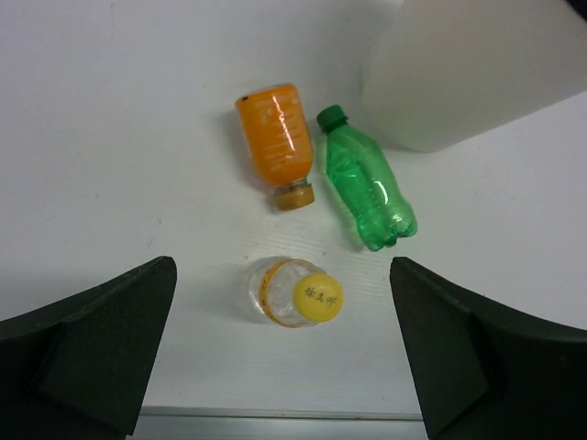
If the green bottle at pixel (359,173) and the orange bottle at pixel (270,112) swapped places, would the green bottle at pixel (359,173) end up farther left in the picture?
(A) yes (B) no
=> (A)
If the arm adds an item to the right end of the row formed by the green bottle at pixel (359,173) and the orange bottle at pixel (270,112), which one does it go next to, the orange bottle at pixel (270,112) or the green bottle at pixel (359,173)?
(A) the orange bottle (B) the green bottle
=> (B)
If an ultrasonic sensor beside the lens pinged both, which echo would return last: the green bottle at pixel (359,173) or the yellow cap at pixel (318,297)?
(A) the green bottle (B) the yellow cap
=> (A)
